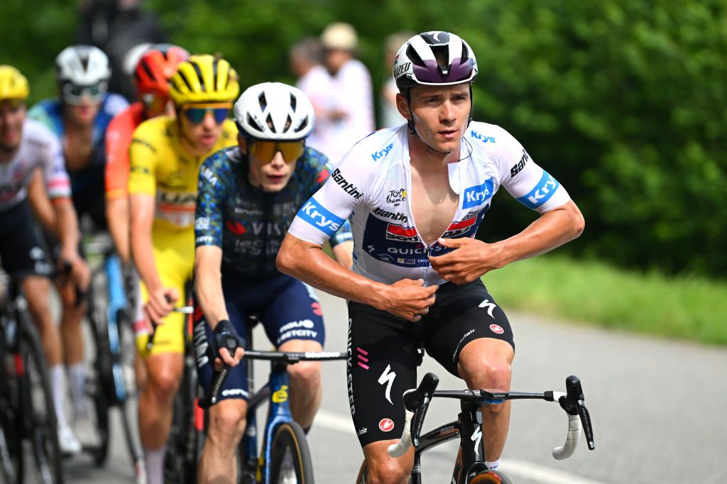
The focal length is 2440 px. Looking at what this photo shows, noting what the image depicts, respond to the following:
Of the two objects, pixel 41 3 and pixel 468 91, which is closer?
pixel 468 91

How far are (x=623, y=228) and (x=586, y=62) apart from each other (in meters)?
2.21

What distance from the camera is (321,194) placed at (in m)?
9.20

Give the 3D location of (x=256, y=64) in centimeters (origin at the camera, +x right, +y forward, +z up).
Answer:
(-190, 4322, 314)

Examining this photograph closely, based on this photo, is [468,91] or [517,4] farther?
[517,4]

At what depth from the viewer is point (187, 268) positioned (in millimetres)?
13781

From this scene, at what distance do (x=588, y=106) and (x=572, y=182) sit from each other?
2.67 meters

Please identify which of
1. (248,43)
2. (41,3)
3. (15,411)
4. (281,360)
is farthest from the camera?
(41,3)

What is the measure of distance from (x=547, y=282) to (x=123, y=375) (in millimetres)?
9327

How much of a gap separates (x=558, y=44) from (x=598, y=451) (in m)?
17.3

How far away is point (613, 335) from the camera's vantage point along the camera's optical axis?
21406mm

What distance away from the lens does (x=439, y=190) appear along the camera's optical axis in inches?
368

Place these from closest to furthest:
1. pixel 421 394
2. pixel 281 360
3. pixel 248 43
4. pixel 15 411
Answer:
pixel 421 394 → pixel 281 360 → pixel 15 411 → pixel 248 43

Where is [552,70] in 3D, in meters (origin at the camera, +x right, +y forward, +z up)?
(2.49, 32.09, 2.26)

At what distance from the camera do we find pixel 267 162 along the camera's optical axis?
1088cm

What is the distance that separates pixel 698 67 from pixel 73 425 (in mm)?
13140

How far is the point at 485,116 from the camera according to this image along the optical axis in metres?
34.3

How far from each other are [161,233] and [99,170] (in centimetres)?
368

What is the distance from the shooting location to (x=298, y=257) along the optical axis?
30.2 ft

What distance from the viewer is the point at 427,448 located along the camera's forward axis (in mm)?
9727

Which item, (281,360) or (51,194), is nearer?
(281,360)

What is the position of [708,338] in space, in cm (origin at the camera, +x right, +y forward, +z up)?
(292, 2061, -82)

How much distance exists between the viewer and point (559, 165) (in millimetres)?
34094
